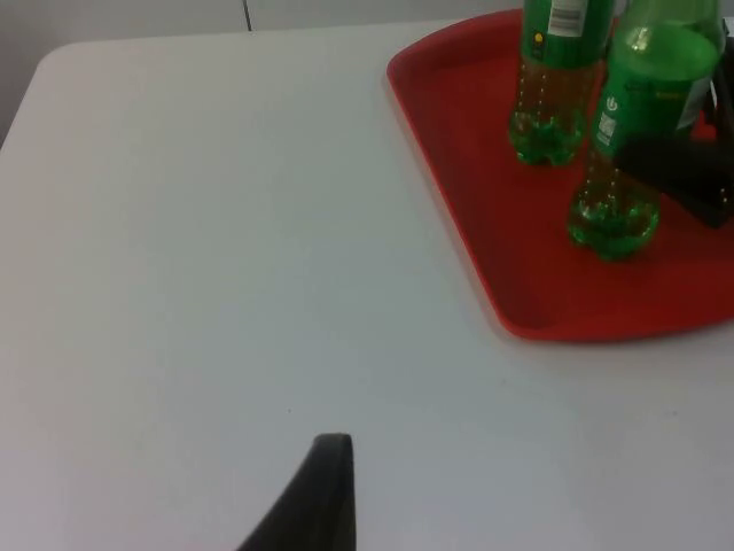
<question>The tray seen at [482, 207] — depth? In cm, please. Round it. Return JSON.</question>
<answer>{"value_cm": 56}</answer>
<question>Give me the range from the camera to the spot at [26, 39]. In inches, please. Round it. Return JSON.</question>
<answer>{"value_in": 29}</answer>
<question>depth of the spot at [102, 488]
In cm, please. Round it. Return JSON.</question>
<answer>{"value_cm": 42}</answer>
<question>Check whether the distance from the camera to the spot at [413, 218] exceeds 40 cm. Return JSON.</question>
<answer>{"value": true}</answer>
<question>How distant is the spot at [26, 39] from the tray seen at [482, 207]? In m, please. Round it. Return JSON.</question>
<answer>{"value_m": 0.51}</answer>
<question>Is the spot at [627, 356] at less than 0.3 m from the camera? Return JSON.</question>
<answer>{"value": false}</answer>
